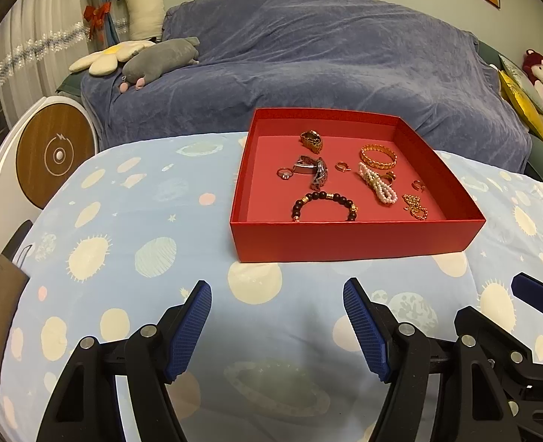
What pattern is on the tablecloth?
It has pale cream and whitish circles, some like little suns or planets, on a light blue background.
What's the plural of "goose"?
Geese.
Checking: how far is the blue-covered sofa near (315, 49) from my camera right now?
about 0.871m
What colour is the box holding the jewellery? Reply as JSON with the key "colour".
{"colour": "red"}
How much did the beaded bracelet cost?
Can't tell from the photo.
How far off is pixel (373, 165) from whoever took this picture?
about 0.292m
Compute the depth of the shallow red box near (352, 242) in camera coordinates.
about 0.175m
